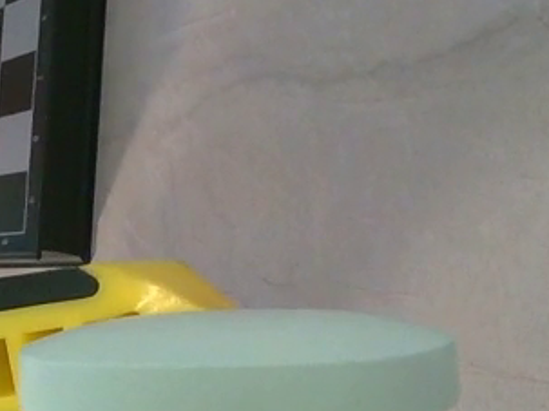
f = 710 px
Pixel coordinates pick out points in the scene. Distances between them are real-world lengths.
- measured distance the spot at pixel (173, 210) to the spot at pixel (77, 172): 7.8cm
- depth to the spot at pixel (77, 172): 45.3cm
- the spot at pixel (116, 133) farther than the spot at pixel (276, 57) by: 6.3cm
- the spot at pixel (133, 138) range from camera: 45.1cm
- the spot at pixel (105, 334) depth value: 10.0cm
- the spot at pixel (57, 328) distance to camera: 12.1cm
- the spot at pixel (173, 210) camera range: 42.2cm
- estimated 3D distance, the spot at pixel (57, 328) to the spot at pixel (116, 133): 35.3cm
